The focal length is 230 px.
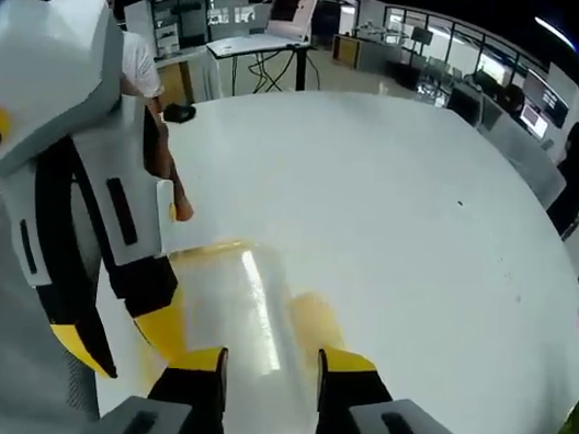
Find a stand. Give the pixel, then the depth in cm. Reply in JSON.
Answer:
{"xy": [301, 70], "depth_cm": 76.0}

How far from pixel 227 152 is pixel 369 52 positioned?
4.90 meters

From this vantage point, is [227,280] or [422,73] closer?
[227,280]

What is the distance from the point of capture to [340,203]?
12.44 inches

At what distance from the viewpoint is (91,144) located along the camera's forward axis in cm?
5.9

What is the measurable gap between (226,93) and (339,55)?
12.288 feet

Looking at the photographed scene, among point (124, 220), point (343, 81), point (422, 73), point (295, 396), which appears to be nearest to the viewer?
point (124, 220)

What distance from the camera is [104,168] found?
64 mm

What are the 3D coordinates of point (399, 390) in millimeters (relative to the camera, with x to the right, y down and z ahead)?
(115, 166, 161)

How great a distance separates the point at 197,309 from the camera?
0.677 feet

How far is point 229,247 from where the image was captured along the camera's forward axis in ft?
0.85

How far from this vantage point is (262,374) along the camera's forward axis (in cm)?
17.2

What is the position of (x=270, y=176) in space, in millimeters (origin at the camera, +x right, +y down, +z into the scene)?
(-28, -60, 341)

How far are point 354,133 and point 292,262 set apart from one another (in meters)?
0.34

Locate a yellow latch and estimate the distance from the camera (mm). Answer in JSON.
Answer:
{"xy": [311, 318], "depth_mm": 211}

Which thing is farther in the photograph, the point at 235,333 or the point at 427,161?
the point at 427,161

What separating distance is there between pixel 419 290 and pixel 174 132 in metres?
0.53

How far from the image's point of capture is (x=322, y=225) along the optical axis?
28.8 centimetres

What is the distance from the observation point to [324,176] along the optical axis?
35.1 cm

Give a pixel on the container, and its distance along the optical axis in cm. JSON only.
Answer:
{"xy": [234, 307], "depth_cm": 21.2}
